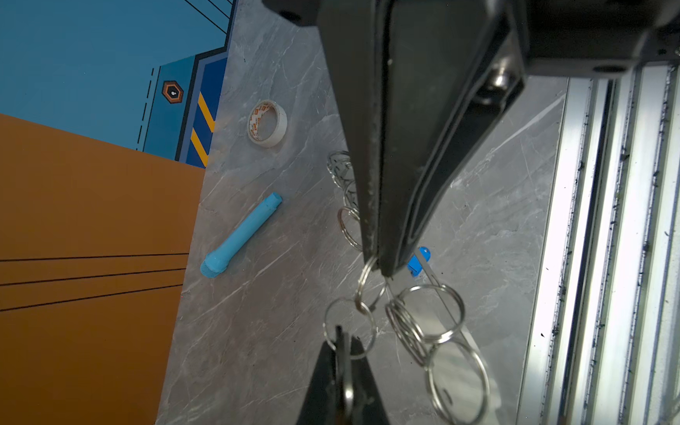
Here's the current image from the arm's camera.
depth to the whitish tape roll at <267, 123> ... 580mm
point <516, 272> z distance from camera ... 350mm
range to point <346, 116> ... 75mm
